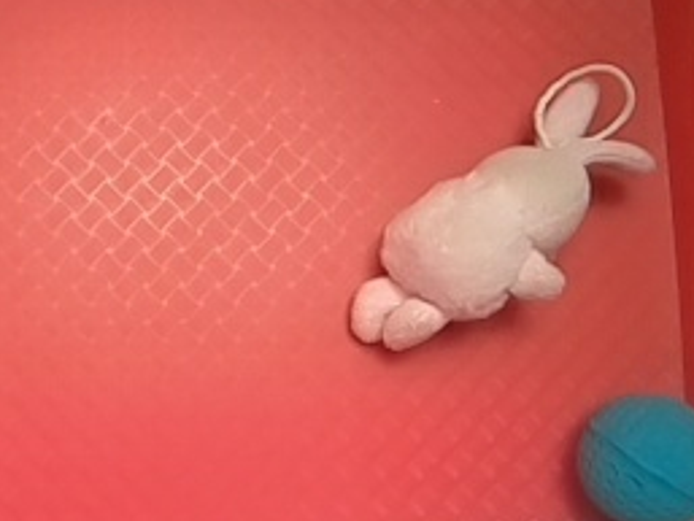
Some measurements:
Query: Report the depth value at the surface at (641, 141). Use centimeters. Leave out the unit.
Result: 33.3
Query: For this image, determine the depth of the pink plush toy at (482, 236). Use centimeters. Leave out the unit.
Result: 28.2
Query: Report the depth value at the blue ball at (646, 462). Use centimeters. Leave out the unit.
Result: 28.9
